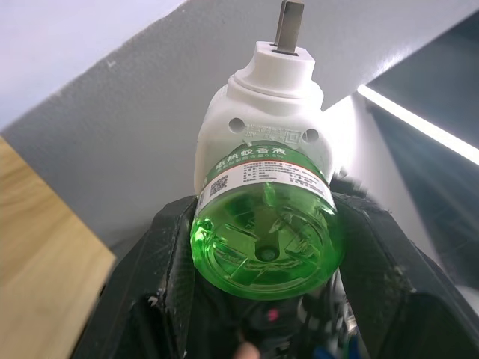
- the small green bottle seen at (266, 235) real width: 0.039 m
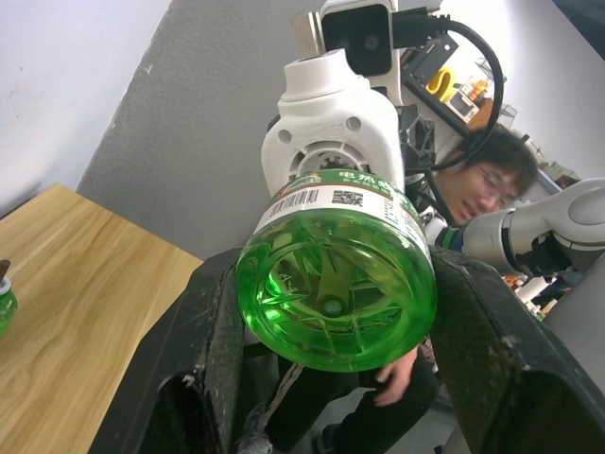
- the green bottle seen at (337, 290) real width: 0.044 m
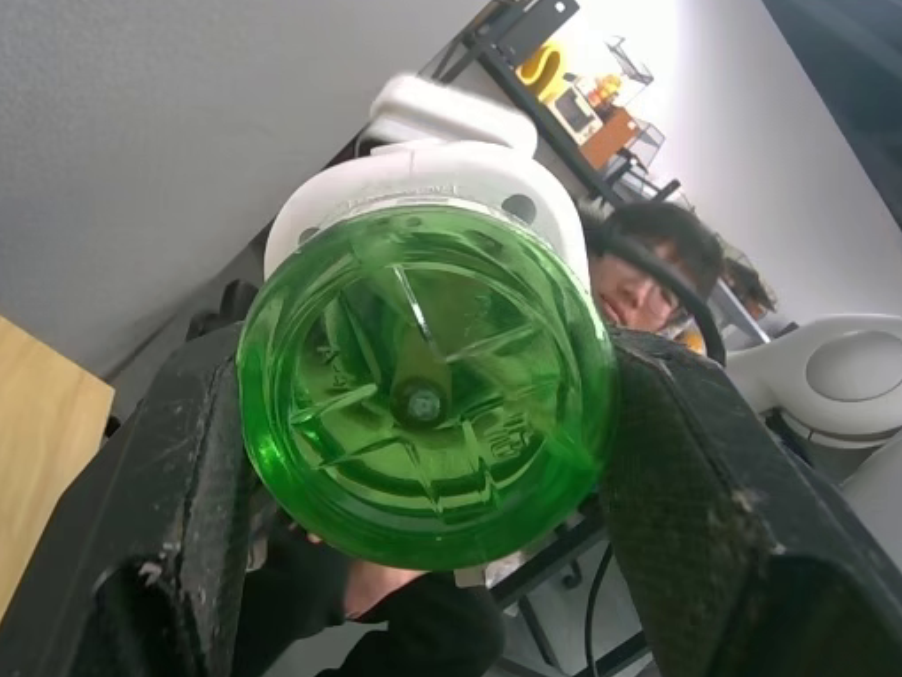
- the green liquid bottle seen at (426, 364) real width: 0.044 m
